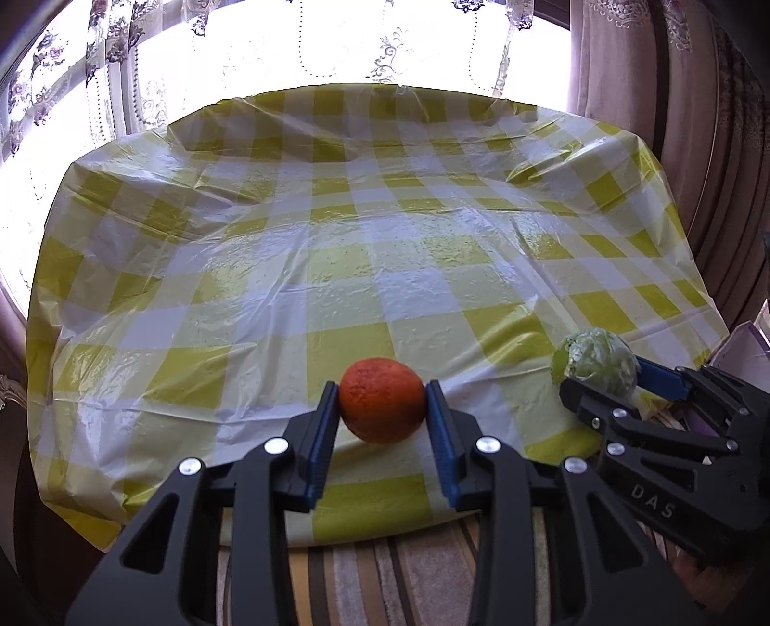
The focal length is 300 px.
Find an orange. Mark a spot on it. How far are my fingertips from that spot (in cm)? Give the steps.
Where the fingertips would meet: at (384, 394), depth ≈ 13.1 cm
Orange: at (382, 407), depth ≈ 10.4 cm
Forward = object depth - fingertip depth = 10.4 - 13.1 = -2.7 cm
Right of the fingertips ≈ -0.1 cm
Down from the fingertips ≈ -0.2 cm
Total distance = √(forward² + right² + down²) = √((-2.7)² + (-0.1)² + (-0.2)²) = 2.7 cm
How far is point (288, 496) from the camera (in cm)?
6.2
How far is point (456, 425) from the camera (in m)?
0.088
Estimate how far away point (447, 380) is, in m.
0.170
